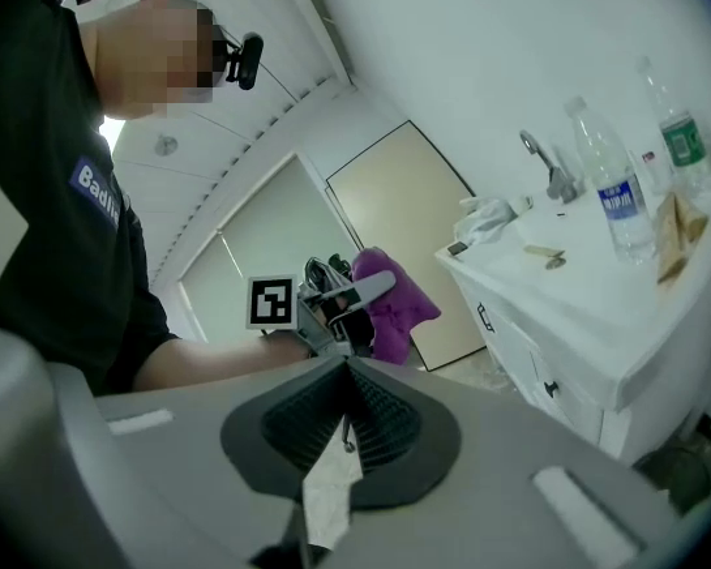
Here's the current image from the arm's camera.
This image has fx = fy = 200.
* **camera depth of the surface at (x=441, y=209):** 1.32 m
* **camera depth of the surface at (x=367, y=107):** 1.62 m
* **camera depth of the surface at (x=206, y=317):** 3.19 m
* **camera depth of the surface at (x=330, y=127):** 1.77 m
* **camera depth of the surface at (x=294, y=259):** 2.43 m
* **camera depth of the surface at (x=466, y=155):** 0.96 m
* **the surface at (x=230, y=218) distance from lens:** 2.56 m
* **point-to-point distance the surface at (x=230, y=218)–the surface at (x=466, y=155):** 3.04 m
